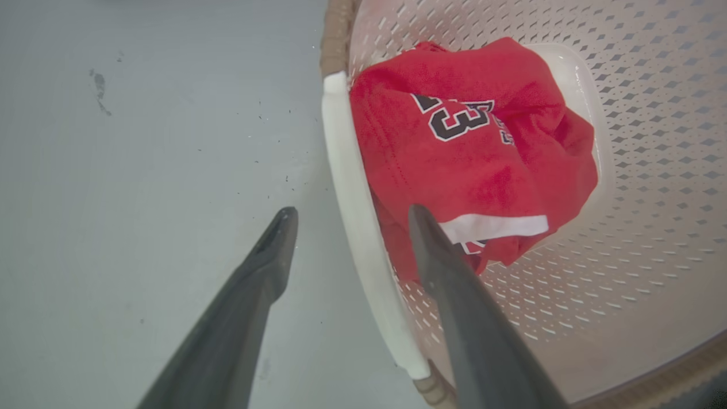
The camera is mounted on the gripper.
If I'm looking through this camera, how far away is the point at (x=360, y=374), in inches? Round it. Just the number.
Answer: 11
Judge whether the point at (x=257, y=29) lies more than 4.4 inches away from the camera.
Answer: yes
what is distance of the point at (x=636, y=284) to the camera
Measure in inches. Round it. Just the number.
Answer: 8
